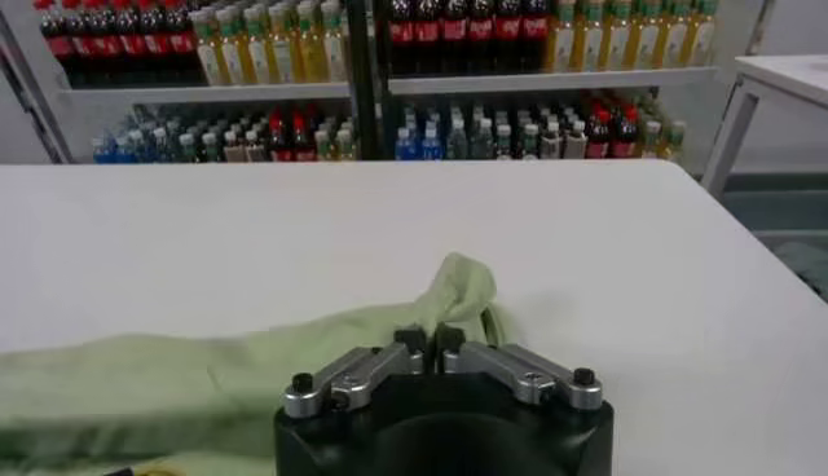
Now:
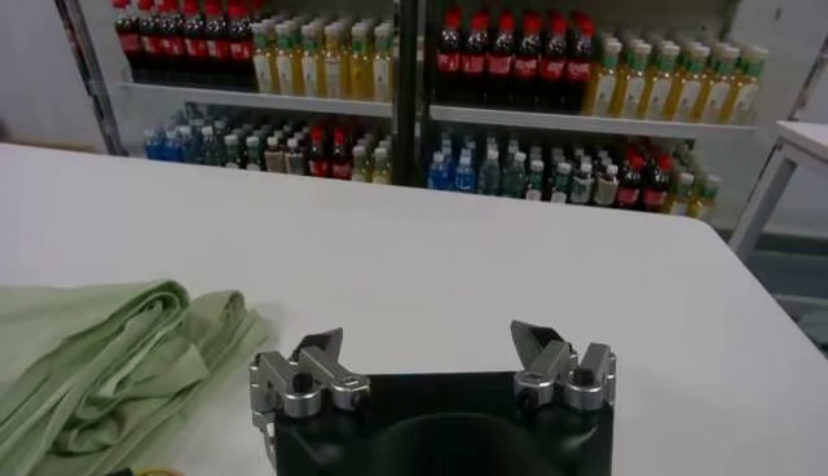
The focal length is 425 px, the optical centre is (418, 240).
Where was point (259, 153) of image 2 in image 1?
[217, 149]
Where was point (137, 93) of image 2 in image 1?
[78, 101]
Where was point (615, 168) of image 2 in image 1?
[582, 124]
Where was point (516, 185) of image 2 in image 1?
[485, 152]
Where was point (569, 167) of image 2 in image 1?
[536, 128]
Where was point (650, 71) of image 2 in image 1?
[606, 20]
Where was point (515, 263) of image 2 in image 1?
[484, 225]
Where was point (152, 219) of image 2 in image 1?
[94, 226]
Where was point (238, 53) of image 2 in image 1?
[180, 46]
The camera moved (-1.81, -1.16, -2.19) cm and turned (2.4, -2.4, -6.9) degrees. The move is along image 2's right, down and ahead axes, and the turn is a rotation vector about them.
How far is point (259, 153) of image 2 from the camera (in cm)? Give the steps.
Match in image 1: (217, 149)
Lens distortion: small
Without the rotation = (217, 149) rotated by (-2.4, 2.4, 6.9) degrees = (251, 147)
Disparity in x = 251 - 259 = -8 px, too small to triangulate
Depth by eye ≈ 139.4 cm
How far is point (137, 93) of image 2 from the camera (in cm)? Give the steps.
Match in image 1: (78, 101)
Lens distortion: small
Without the rotation = (78, 101) rotated by (-2.4, 2.4, 6.9) degrees = (128, 88)
Disparity in x = 128 - 137 = -9 px, too small to triangulate
Depth by eye ≈ 133.3 cm
